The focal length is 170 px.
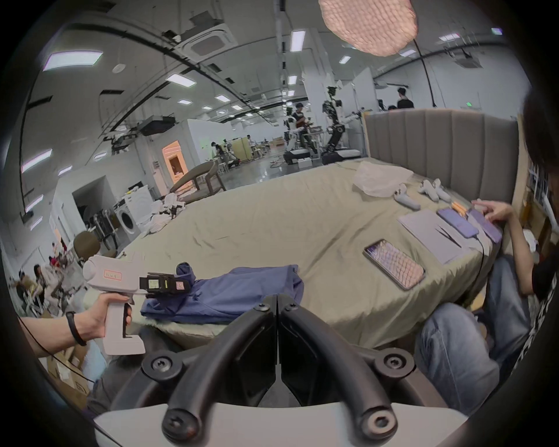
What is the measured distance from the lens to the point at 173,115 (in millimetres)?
5509

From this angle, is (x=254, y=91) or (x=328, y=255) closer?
(x=328, y=255)

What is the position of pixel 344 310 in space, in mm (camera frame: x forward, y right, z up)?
(254, 115, -153)

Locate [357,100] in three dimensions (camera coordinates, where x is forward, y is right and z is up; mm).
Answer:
(2555, 1602, 2562)

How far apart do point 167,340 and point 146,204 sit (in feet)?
9.659

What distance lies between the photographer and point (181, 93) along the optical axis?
195.99 inches

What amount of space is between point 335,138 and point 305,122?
1.667 m

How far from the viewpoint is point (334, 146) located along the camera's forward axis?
261.0cm

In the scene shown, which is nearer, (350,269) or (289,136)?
(350,269)

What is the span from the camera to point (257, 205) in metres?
0.813

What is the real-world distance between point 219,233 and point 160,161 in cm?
836.9

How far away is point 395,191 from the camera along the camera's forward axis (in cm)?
53.1

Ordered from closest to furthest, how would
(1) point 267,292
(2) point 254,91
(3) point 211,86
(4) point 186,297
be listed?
(1) point 267,292, (4) point 186,297, (3) point 211,86, (2) point 254,91

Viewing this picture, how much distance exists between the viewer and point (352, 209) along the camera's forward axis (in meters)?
0.543

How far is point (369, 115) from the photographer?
922mm

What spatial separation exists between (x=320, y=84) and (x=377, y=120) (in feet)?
18.675

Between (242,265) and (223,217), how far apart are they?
415mm

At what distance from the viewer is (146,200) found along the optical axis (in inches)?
90.31

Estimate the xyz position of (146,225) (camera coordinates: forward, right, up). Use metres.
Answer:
(0.978, -0.998, -0.009)

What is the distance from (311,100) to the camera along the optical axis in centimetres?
487.3

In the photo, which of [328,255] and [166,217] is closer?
[328,255]

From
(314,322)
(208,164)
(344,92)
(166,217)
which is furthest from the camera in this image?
(344,92)

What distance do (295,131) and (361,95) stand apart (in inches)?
74.36
